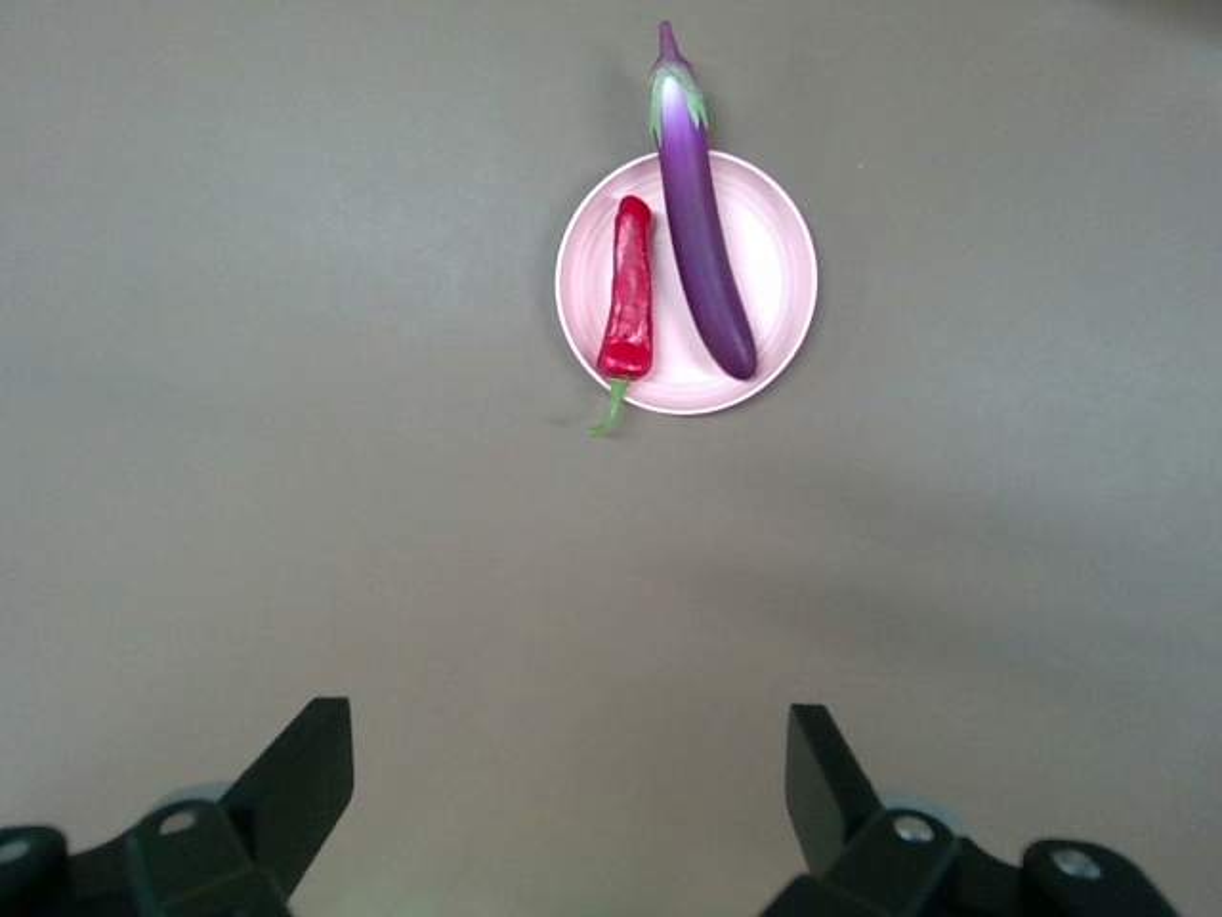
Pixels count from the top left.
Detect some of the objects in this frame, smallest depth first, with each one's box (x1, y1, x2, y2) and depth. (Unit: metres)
- purple eggplant: [651, 21, 758, 380], 0.500 m
- red chili pepper: [590, 195, 653, 436], 0.560 m
- pink plate: [556, 151, 817, 415], 0.564 m

